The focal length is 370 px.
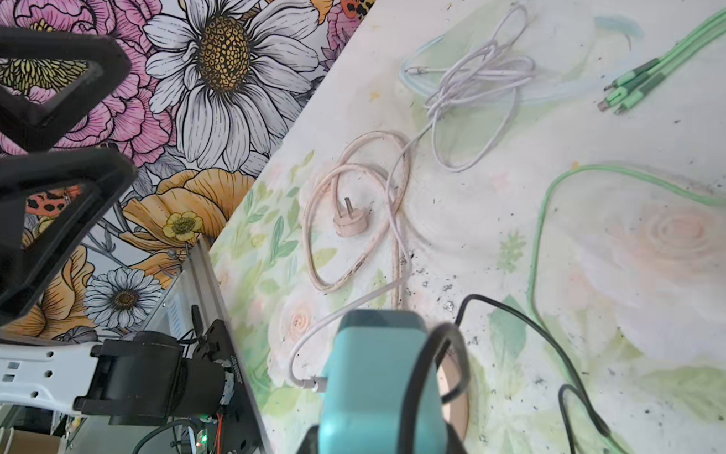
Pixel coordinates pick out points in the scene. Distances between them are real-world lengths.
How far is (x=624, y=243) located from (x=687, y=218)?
0.038m

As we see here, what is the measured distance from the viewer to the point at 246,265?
0.572 m

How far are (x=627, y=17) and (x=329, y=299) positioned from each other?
38.2cm

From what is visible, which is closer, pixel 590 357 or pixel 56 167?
pixel 56 167

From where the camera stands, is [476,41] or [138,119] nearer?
[476,41]

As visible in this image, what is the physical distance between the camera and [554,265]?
0.909ft

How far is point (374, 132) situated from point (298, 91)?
10.78 inches

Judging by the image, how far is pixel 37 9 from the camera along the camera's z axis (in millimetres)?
483

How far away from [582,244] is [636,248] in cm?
3.3

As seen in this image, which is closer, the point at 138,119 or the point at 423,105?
the point at 423,105

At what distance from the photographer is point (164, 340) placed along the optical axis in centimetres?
43.1

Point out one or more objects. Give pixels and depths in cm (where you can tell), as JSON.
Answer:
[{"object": "plug", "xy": [377, 398], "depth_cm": 7.8}, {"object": "thin black cable", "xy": [587, 402]}]

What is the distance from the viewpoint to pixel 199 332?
0.551m

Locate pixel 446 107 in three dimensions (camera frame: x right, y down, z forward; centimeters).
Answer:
(9.3, -12.3, 40.7)

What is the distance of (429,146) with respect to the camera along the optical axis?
1.348ft

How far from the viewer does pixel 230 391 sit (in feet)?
1.527

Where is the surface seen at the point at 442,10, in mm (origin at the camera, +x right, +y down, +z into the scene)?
(106, -265, 486)

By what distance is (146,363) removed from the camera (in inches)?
15.40
